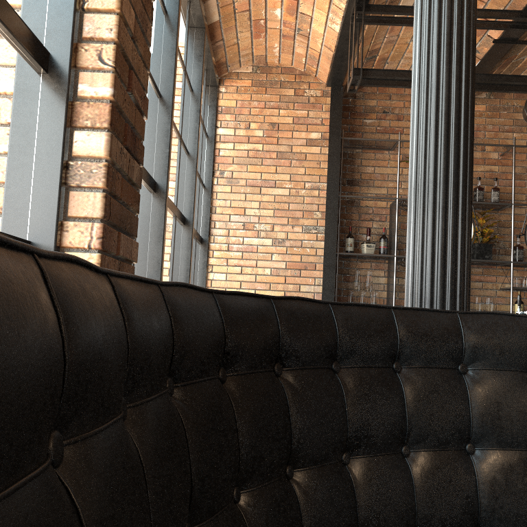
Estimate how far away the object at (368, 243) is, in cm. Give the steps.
Endpoints: (368, 227), (368, 254)
Physical size ≈ 27.1 cm
Apparent size = 254 - 227 = 27 px
Focal length ≈ 610 px
Depth = focal length × physical size / apparent size = 610 × 27.1 / 27 = 612.3 cm
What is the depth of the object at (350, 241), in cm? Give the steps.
Endpoints: (350, 226), (349, 253)
Physical size ≈ 26.5 cm
Apparent size = √((350 - 349)² + (253 - 226)²) = 27 px
Depth = focal length × physical size / apparent size = 610 × 26.5 / 27 = 598.7 cm
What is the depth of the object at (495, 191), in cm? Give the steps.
Endpoints: (495, 177), (495, 202)
Physical size ≈ 25.5 cm
Apparent size = 202 - 177 = 25 px
Depth = focal length × physical size / apparent size = 610 × 25.5 / 25 = 622.2 cm
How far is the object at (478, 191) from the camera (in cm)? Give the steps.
Endpoints: (478, 176), (478, 202)
Physical size ≈ 26.1 cm
Apparent size = 202 - 176 = 26 px
Depth = focal length × physical size / apparent size = 610 × 26.1 / 26 = 612.3 cm
